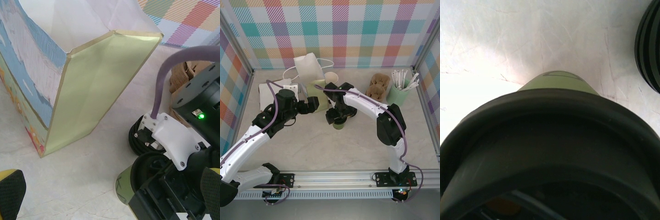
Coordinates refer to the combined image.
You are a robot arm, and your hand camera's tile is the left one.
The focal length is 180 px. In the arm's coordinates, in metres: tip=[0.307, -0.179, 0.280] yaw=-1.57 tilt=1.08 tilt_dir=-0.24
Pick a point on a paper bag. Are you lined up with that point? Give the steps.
Paper bag: pixel (91, 87)
Spot straight below the gripper: (47, 210)
Offset right in the picture ≈ -0.001 m
Offset up in the picture ≈ 0.098 m
Picture right, in the arm's axes = (cos(yaw), sin(yaw)) = (cos(-1.57), sin(-1.57)) = (0.001, -1.000)
Picture up, in the arm's axes = (-sin(yaw), cos(yaw)) = (1.000, 0.001)
Move = offset right × picture right + offset up × picture up = -0.001 × (0.001, -1.000) + 0.098 × (1.000, 0.001) = (0.098, 0.001) m
New position = tip + move = (0.307, -0.179) + (0.098, 0.001) = (0.405, -0.178) m
Distance to move = √(0.098² + 0.001²) = 0.098 m
Lined up (within 0.02 m)? 0.098 ≥ 0.02, so no
